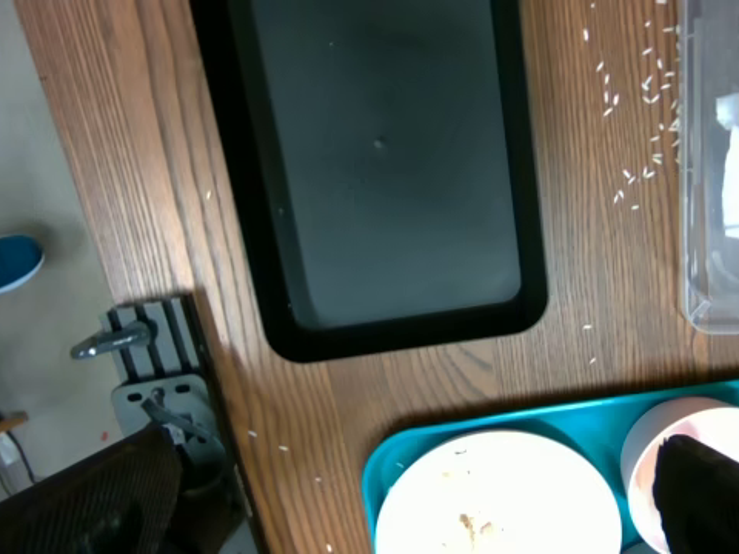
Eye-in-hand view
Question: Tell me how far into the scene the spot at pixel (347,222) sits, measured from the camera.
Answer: around 14.0 inches

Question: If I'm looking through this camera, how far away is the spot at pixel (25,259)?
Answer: around 50.6 inches

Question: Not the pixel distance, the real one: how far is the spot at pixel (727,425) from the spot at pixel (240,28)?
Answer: around 16.5 inches

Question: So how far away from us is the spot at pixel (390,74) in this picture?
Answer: around 13.0 inches

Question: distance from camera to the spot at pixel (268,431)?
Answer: around 15.6 inches

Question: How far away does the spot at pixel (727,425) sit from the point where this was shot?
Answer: around 12.4 inches

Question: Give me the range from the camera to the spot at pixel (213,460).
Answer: around 14.6 inches

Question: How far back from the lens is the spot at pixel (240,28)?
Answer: around 13.2 inches

